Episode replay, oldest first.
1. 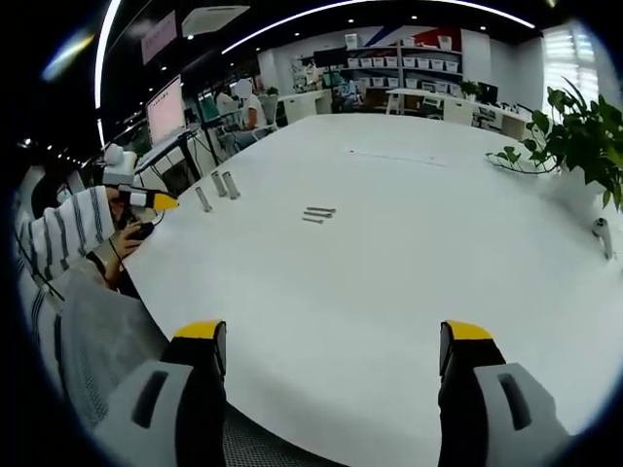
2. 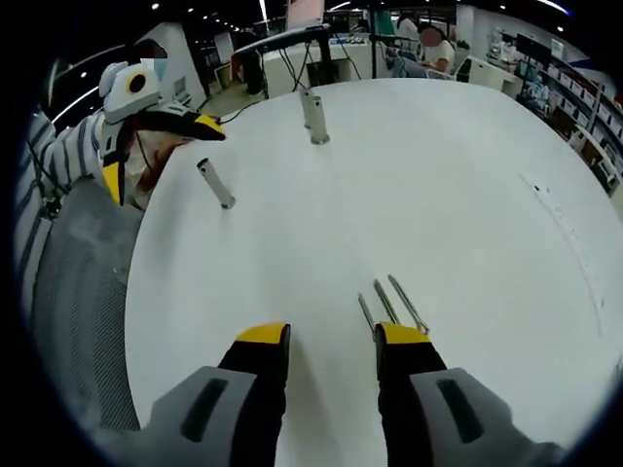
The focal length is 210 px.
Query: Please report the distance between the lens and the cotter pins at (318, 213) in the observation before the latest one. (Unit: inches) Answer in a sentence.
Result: The distance from the camera to the cotter pins at (318, 213) in the observation before the latest one is 13.6 inches.
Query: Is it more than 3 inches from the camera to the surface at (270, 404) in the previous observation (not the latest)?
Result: Yes.
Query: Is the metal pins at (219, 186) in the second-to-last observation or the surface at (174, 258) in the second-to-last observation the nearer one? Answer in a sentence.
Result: Between the metal pins at (219, 186) in the second-to-last observation and the surface at (174, 258) in the second-to-last observation, the one more in the foreground is the surface at (174, 258) in the second-to-last observation.
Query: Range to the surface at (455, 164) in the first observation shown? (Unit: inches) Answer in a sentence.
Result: The distance between the lens and the surface at (455, 164) in the first observation shown is 16.5 inches.
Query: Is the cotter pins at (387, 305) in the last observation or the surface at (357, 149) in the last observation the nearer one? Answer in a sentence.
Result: When the cotter pins at (387, 305) in the last observation and the surface at (357, 149) in the last observation are compared by distance to the camera, the closer is the cotter pins at (387, 305) in the last observation.
